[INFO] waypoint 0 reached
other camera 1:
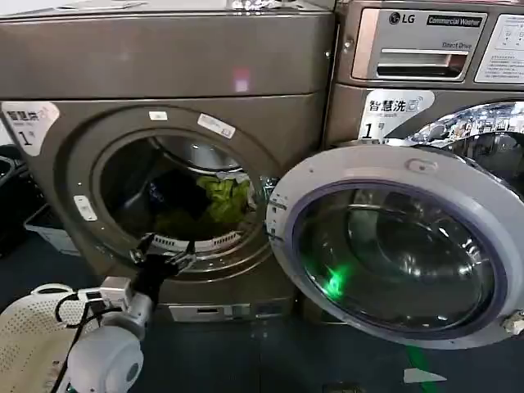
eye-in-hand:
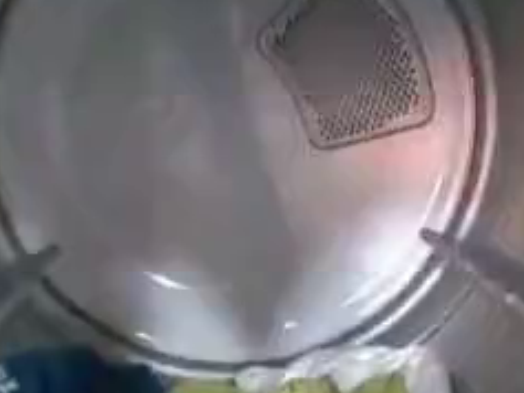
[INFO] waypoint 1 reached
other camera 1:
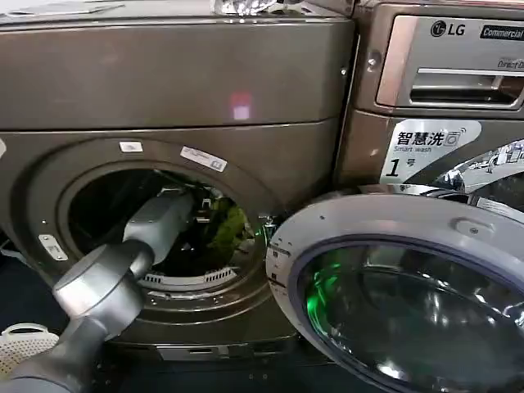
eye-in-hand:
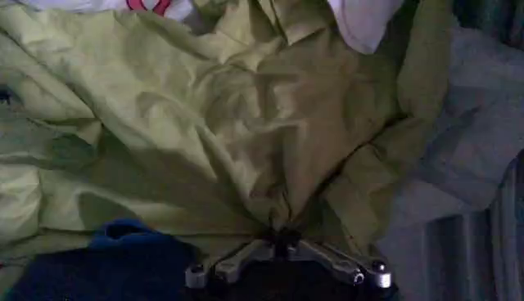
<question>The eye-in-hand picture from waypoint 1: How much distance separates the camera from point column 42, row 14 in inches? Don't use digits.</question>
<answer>ten inches</answer>
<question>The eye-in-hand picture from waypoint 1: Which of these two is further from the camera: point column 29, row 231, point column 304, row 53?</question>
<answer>point column 29, row 231</answer>
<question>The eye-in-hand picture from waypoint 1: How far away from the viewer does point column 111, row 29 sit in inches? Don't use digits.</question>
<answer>ten inches</answer>
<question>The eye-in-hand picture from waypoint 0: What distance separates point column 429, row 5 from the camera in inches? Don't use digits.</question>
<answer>four inches</answer>
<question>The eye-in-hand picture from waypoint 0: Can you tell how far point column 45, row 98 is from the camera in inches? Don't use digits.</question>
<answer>four inches</answer>
